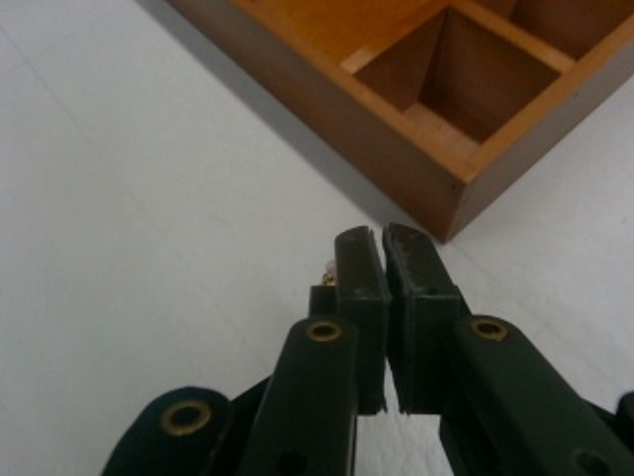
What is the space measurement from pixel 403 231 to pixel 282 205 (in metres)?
0.101

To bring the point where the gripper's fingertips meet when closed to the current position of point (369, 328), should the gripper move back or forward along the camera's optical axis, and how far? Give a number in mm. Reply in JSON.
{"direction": "back", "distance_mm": 34}

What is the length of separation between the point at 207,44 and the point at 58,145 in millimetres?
99

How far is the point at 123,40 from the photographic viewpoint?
10.40 inches

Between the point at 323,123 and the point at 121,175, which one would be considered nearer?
the point at 323,123

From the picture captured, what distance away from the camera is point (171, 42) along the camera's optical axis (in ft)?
0.846

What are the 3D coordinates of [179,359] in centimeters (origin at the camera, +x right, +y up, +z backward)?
(-5.5, -4.9, -17.6)

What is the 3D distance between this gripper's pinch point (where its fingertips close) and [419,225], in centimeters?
8.2

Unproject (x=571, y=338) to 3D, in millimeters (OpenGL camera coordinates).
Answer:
(97, -38, -158)

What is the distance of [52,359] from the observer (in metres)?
0.184

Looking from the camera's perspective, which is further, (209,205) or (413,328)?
(209,205)

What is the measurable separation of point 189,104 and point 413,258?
187mm

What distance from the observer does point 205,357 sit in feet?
0.574

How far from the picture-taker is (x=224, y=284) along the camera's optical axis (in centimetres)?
18.7

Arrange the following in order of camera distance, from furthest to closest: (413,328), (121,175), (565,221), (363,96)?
1. (121,175)
2. (565,221)
3. (363,96)
4. (413,328)

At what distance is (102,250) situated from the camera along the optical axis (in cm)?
20.3

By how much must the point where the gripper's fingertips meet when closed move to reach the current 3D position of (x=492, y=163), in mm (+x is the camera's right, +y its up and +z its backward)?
(44, 33, -28)

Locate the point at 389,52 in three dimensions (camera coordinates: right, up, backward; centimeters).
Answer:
(2.9, 7.3, -16.8)

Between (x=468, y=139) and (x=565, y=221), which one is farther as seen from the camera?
(x=468, y=139)

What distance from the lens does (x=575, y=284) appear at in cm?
16.6

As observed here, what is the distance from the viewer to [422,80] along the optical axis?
0.657ft

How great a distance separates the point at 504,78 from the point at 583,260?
0.082 metres

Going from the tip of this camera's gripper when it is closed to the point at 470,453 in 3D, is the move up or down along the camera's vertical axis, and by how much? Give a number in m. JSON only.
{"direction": "down", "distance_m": 0.025}

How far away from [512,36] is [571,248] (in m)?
0.088

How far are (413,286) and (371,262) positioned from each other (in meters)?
0.014

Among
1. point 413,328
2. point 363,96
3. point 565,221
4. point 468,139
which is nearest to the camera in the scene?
point 413,328

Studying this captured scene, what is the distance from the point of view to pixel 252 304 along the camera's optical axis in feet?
0.595
